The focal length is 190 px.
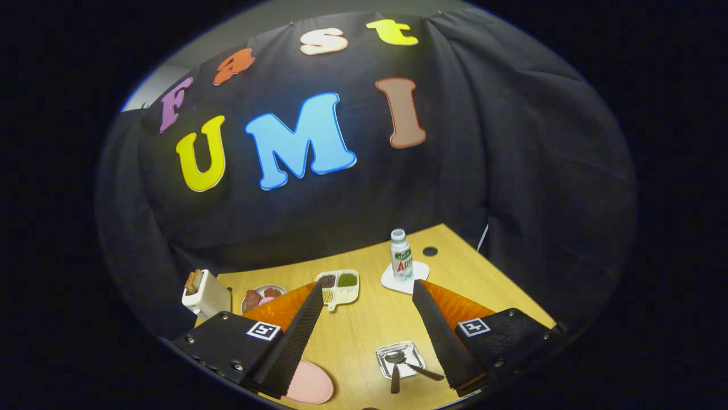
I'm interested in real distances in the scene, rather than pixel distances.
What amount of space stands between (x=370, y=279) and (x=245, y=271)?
55.3cm

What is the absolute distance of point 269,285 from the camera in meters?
0.515

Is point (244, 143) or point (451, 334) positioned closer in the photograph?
point (451, 334)

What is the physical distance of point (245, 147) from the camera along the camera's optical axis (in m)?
0.464

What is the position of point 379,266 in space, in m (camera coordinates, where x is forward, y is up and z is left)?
(0.581, -0.199, -0.034)

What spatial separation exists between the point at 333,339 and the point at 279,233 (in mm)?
445

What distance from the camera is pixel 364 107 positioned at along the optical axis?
488 mm

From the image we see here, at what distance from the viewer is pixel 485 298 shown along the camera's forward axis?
35.5 cm

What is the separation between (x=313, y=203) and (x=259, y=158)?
250 millimetres

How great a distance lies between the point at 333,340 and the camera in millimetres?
331

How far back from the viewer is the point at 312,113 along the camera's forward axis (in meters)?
0.467

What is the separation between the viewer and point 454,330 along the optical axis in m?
0.069

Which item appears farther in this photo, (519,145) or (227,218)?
(227,218)

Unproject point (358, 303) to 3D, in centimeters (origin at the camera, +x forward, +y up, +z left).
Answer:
(44.4, -27.8, 2.8)

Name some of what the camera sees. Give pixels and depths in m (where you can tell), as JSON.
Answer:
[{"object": "wooden table", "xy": [358, 336], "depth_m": 0.340}, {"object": "pink plate", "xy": [310, 385]}, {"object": "black cloth wall", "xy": [483, 171], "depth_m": 0.570}]

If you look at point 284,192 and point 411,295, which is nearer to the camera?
point 411,295

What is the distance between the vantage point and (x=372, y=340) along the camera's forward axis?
325 mm

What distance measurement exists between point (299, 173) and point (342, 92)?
0.325m
